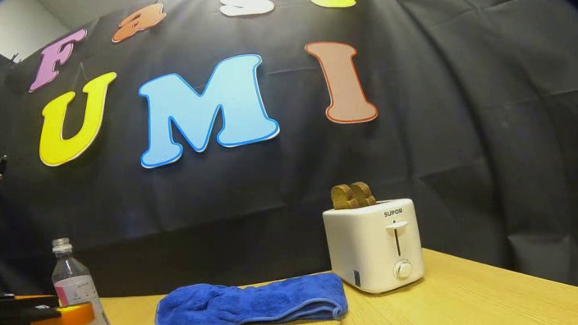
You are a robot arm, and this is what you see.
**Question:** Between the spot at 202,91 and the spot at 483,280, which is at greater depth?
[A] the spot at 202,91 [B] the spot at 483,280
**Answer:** [A]

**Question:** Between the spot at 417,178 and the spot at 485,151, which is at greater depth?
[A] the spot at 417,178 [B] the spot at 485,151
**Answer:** [A]

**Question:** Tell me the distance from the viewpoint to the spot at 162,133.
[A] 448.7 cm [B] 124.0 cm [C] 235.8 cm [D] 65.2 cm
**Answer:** [D]

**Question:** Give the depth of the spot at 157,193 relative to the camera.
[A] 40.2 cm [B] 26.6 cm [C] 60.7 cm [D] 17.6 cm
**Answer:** [C]

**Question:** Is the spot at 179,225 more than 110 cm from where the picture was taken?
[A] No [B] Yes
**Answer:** [A]

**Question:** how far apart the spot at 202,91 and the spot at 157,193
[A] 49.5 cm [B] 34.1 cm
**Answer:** [B]

